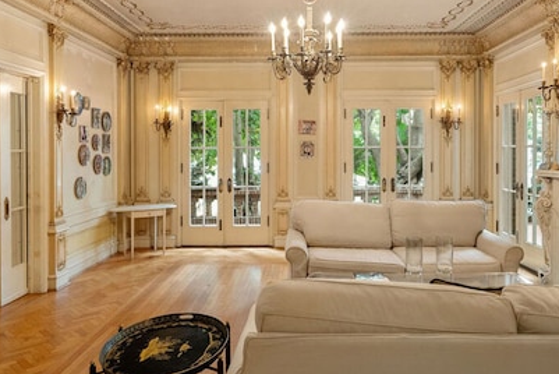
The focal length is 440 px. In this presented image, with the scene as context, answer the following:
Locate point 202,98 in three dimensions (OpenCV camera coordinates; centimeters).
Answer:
(-114, -134, 665)

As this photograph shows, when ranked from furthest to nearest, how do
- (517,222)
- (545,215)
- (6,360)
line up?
(517,222), (545,215), (6,360)

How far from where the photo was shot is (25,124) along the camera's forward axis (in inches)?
181

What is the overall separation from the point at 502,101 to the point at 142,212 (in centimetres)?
523

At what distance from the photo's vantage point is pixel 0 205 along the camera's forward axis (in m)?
4.25

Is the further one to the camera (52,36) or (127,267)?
(127,267)

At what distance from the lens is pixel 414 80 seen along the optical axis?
640cm

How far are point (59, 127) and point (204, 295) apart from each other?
7.80ft

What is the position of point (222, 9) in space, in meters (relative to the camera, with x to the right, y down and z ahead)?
(-0.68, -2.13, 5.22)

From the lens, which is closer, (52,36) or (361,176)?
(52,36)

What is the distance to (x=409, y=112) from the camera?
646cm

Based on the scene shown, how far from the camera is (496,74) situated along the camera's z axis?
597 centimetres

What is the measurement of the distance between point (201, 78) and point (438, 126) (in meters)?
3.62

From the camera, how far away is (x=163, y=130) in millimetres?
6679

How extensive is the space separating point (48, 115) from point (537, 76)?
5389mm

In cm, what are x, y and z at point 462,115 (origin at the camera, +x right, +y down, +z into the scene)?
(270, -106, 632)

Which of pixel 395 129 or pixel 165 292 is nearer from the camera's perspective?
pixel 165 292

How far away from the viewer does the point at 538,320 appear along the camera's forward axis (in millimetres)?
1525

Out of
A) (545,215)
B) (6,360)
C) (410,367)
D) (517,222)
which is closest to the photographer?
(410,367)

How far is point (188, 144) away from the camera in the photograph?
673 cm

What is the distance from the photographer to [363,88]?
6.45 m

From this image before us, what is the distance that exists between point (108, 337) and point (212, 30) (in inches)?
167

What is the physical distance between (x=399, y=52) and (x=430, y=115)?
1.04m
